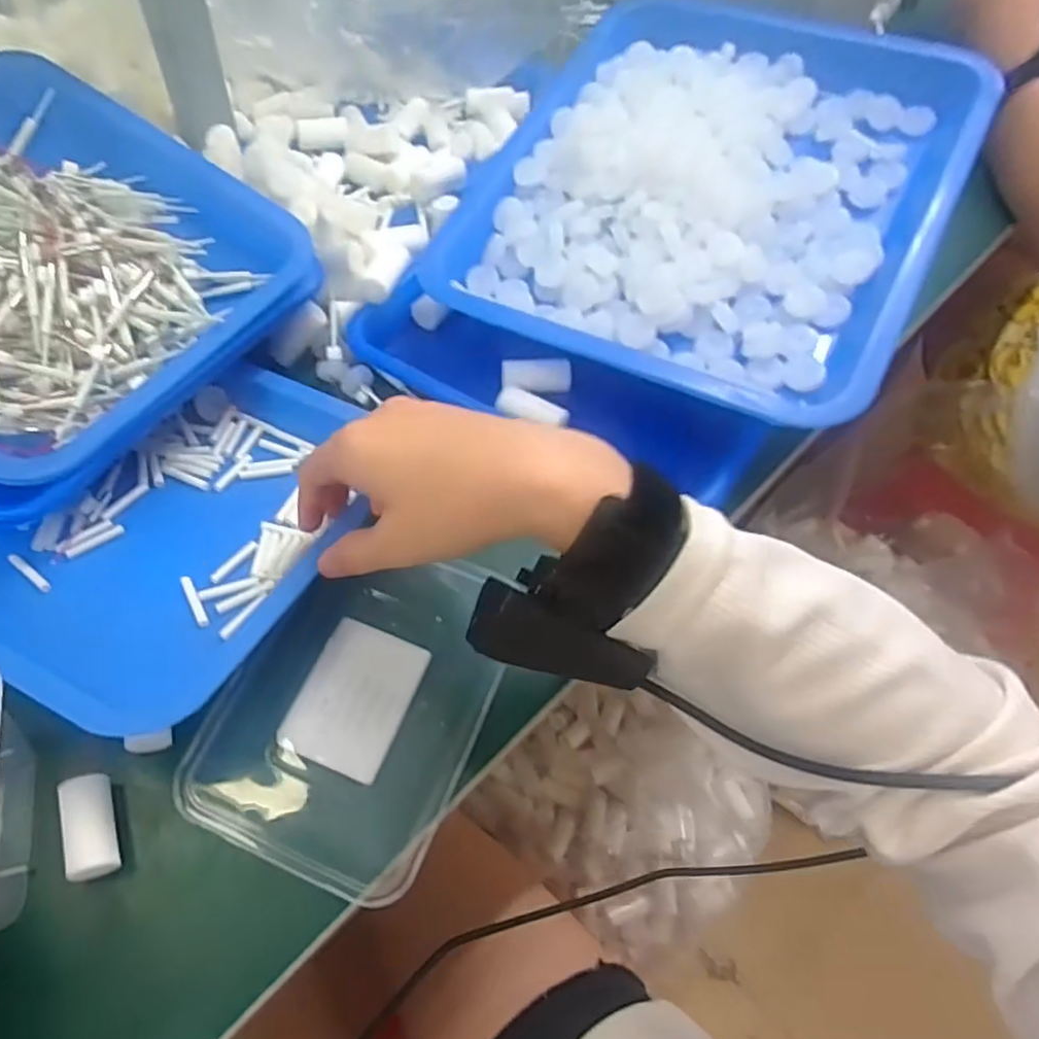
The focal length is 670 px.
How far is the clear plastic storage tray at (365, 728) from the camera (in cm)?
32.5
